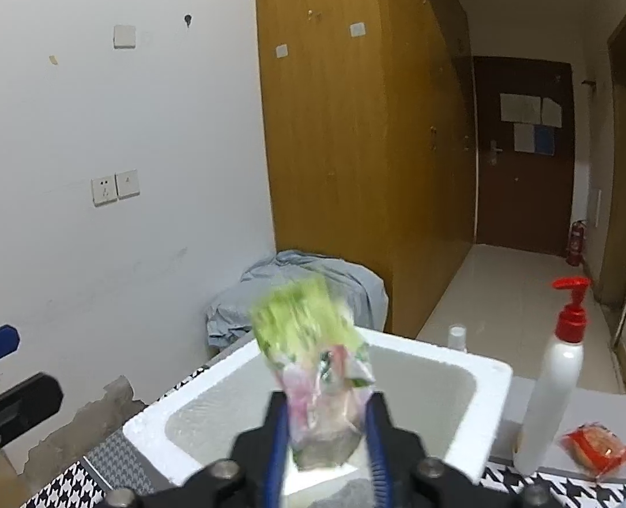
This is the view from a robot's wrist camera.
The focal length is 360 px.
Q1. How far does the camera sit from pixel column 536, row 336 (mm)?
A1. roughly 1740 mm

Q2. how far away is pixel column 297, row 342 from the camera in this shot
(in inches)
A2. roughly 4.8 in

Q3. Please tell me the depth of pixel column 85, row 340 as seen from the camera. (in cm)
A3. roughly 90.9 cm

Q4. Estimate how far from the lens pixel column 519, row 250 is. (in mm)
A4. roughly 3221 mm

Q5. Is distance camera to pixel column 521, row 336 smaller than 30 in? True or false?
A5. false

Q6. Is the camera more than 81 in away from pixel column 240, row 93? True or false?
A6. false

